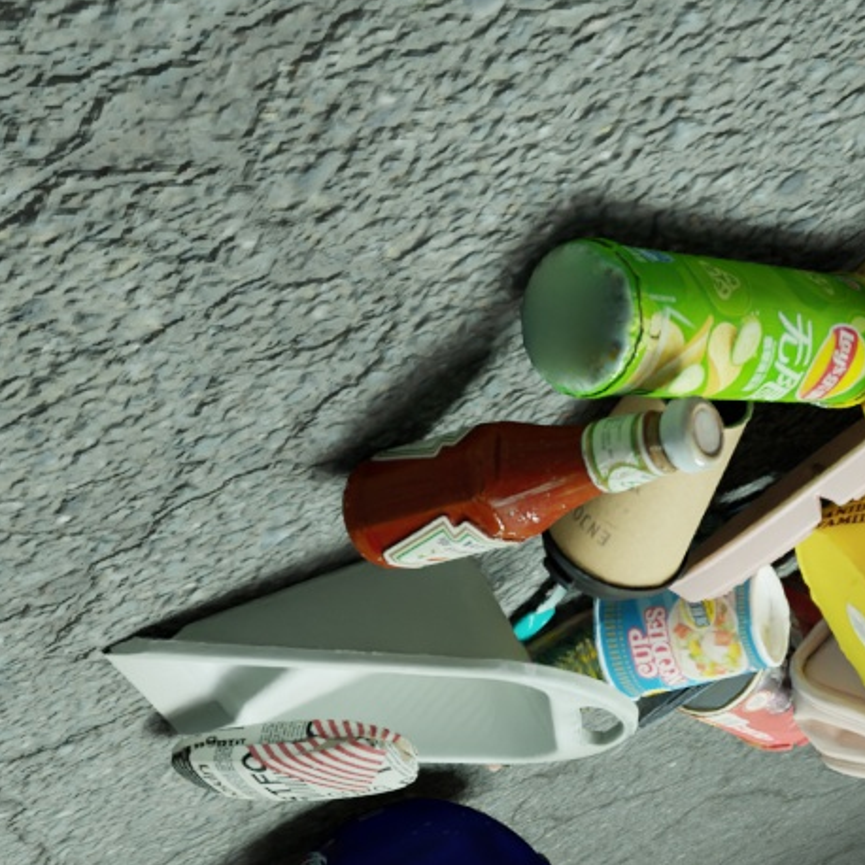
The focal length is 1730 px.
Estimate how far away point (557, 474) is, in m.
0.797
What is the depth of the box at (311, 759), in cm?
104.9
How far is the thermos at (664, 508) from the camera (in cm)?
95.8
